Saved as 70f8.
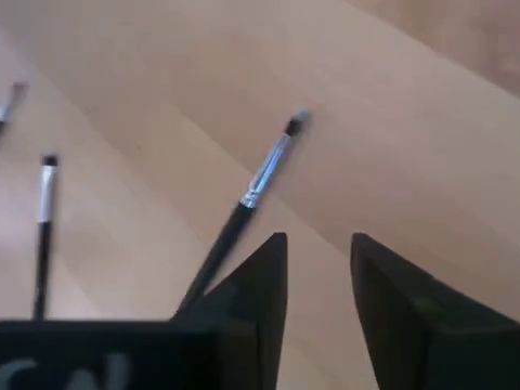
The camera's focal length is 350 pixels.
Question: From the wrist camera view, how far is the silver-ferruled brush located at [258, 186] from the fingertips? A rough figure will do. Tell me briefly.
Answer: About 77mm from the silver-ferruled brush located at [258, 186].

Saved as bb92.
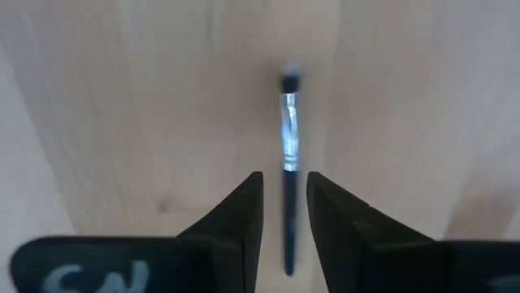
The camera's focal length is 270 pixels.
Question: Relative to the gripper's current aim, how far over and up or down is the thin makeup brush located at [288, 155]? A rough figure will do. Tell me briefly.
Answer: 6mm to the right and 2mm up, roughly.

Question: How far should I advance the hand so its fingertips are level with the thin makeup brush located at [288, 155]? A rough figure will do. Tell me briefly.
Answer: 36mm more.

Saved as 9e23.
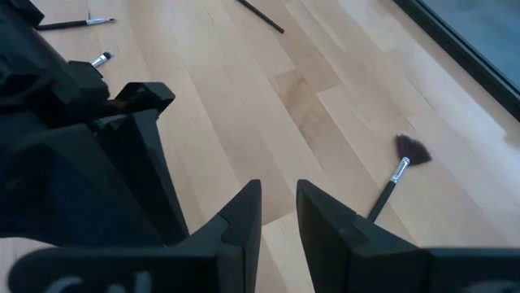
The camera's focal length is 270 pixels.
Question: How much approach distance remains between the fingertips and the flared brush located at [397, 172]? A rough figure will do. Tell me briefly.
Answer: The flared brush located at [397, 172] is 174mm ahead.

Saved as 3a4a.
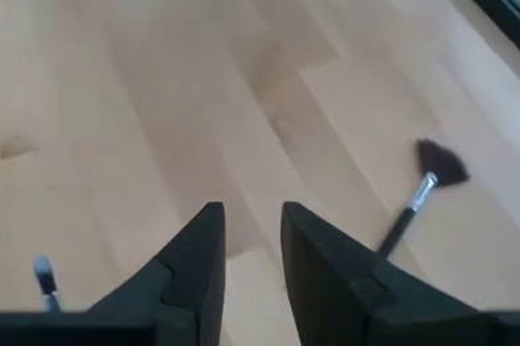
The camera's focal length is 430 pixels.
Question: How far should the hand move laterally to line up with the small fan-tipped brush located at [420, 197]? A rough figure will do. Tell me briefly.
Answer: Roughly 135mm to the right.

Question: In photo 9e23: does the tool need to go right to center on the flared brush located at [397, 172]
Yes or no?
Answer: yes

